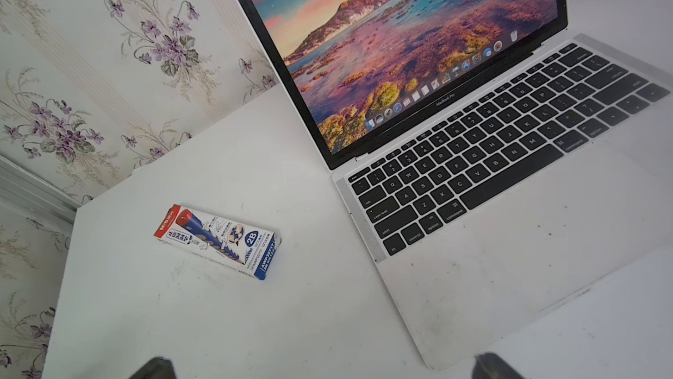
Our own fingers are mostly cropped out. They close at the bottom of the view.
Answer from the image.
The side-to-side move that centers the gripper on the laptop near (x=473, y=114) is 159 mm right.
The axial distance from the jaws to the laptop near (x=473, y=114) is 270 mm.
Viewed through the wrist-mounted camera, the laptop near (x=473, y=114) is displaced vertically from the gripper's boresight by 7 mm up.
